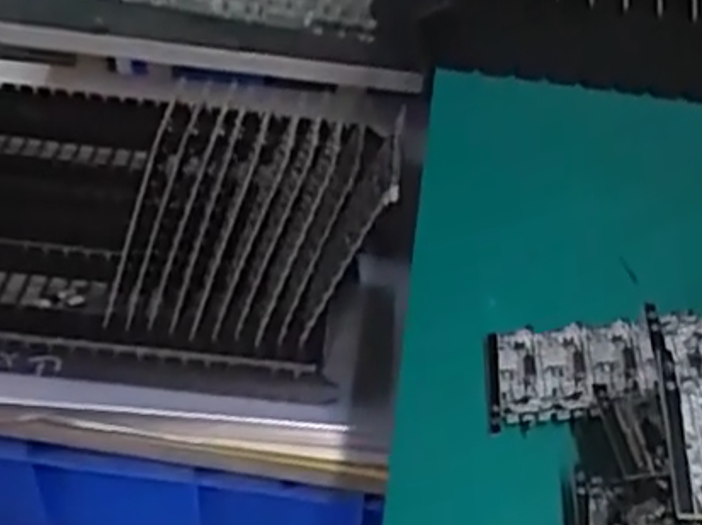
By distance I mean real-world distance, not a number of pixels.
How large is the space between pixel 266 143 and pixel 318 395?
18.4cm

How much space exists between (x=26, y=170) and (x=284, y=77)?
0.263 m

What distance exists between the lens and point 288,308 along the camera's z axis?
2.446 ft

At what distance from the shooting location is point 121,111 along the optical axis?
3.286 feet

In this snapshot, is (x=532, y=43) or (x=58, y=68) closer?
(x=532, y=43)

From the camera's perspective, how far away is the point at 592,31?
0.486 metres

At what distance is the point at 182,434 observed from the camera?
29.17 inches

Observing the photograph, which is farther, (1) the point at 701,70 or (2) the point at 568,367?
(1) the point at 701,70

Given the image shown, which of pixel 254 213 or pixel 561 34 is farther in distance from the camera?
pixel 254 213

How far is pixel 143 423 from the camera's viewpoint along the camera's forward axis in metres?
0.740

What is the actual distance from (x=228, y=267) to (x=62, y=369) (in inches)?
5.37

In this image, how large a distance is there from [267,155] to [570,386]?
411 millimetres

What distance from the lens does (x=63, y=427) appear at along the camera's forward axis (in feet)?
2.443

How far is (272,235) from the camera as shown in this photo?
730mm

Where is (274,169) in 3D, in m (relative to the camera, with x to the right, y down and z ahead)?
(-0.050, -0.061, 0.705)

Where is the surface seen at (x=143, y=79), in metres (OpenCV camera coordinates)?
(-0.198, -0.175, 1.036)

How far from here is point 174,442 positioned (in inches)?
29.25

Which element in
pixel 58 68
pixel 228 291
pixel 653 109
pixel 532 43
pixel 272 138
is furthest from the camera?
pixel 58 68

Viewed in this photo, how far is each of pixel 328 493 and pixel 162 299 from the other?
188mm

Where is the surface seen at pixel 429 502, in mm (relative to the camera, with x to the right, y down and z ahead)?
(23, 72, 310)

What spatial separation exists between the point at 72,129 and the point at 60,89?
43 mm

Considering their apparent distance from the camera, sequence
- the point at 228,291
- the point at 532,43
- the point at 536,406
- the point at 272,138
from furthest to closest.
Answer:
the point at 228,291 > the point at 272,138 > the point at 532,43 > the point at 536,406

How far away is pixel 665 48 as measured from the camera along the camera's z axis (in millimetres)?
476
